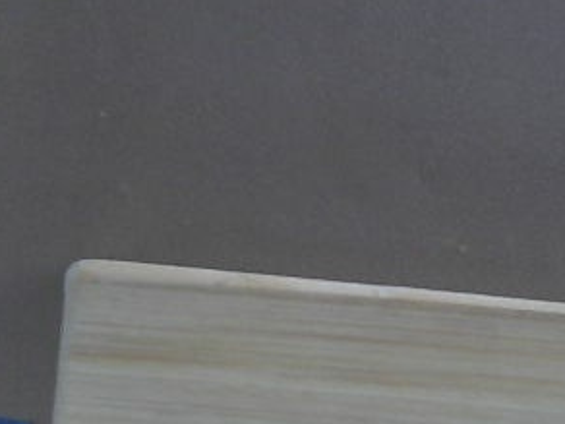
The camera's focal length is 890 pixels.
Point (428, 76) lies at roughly 20.0cm from the camera.
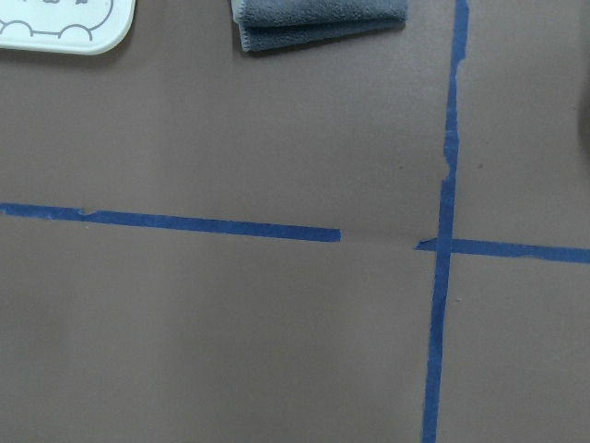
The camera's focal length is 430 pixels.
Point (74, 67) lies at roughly 32.9cm from the camera.
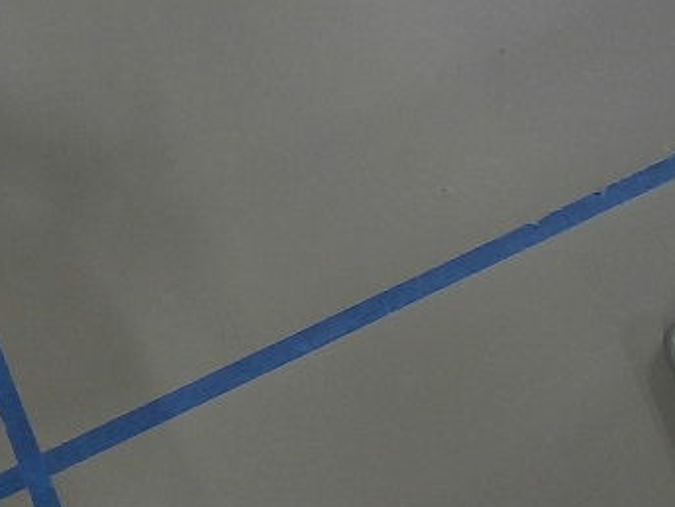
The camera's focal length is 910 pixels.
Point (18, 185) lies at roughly 39.9cm from the camera.
